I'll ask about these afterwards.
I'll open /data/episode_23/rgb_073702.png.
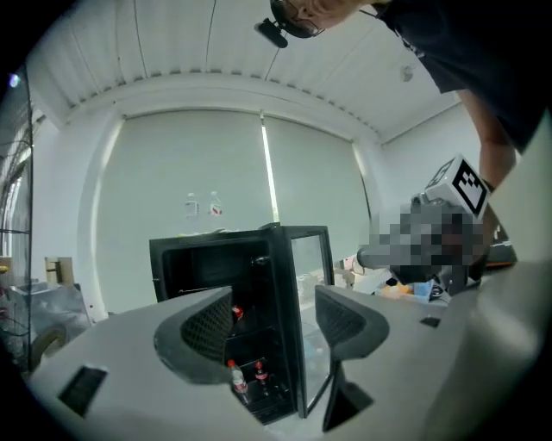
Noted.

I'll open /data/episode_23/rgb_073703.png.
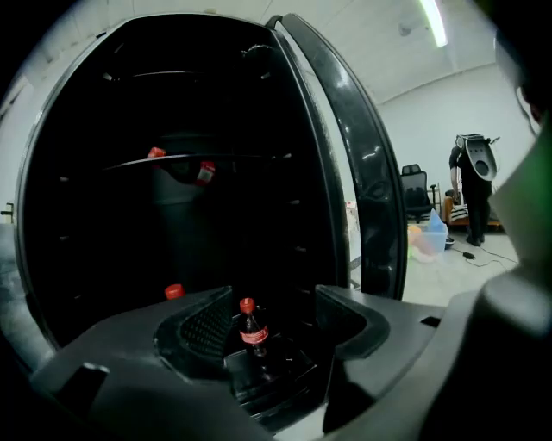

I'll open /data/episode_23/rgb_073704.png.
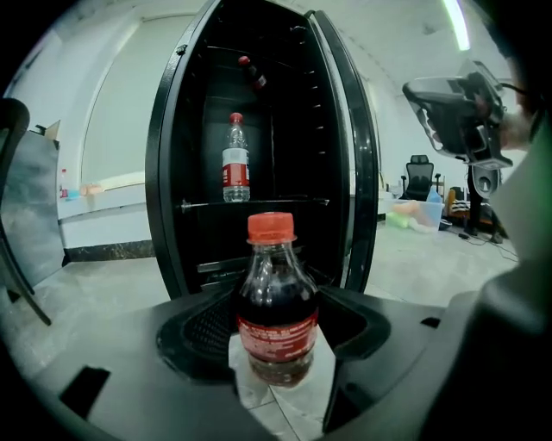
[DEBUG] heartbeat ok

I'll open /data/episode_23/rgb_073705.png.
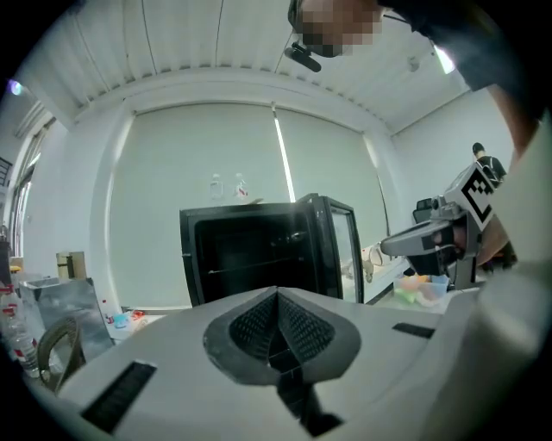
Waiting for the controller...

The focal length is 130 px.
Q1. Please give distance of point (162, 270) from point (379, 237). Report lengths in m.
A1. approximately 2.62 meters

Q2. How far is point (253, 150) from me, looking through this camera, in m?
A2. approximately 1.23 meters

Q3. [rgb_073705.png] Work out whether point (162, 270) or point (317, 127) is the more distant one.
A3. point (317, 127)

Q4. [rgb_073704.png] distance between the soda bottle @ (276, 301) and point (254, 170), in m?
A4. approximately 0.49 meters

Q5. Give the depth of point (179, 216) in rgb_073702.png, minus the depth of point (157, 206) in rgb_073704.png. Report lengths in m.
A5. 0.83 meters

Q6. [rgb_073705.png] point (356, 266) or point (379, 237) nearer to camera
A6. point (356, 266)

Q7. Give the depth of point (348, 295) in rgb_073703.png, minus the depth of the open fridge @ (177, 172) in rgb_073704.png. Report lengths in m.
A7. -0.10 meters

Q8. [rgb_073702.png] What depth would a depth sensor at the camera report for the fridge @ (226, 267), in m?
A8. approximately 0.62 meters

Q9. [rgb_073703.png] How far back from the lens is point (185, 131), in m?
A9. approximately 0.32 meters

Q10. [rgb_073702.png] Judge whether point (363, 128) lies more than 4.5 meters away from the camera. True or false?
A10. false

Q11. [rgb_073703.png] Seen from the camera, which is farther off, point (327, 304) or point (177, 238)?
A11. point (177, 238)

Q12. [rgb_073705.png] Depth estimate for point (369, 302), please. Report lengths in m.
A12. approximately 1.10 meters

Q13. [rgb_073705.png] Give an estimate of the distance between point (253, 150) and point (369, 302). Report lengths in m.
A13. approximately 2.07 meters

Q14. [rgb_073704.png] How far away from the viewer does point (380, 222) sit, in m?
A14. approximately 1.31 meters

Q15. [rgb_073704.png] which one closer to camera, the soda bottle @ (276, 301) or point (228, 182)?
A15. the soda bottle @ (276, 301)

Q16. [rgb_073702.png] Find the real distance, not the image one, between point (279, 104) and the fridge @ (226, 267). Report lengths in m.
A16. approximately 2.03 meters

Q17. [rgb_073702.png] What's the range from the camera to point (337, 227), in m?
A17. approximately 1.56 meters

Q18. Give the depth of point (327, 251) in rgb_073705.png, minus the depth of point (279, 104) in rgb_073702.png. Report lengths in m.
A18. -1.06 meters

